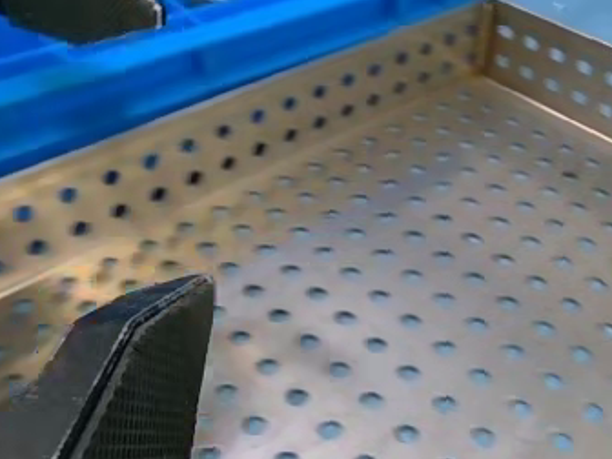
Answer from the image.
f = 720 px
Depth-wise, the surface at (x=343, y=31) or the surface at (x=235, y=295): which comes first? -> The surface at (x=235, y=295).
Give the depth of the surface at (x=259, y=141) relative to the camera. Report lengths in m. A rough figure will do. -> About 0.28 meters.
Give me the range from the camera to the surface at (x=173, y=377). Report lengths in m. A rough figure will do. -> About 0.09 meters.
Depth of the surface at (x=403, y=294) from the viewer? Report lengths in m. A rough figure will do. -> About 0.23 meters.
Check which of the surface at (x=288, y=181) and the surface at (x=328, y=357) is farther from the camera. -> The surface at (x=288, y=181).
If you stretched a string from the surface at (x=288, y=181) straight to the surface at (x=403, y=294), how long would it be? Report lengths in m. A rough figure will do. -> About 0.08 meters.
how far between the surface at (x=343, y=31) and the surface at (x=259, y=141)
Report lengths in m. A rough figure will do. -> About 0.05 meters.
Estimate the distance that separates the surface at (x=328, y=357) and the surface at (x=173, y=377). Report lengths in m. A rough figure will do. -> About 0.13 meters.
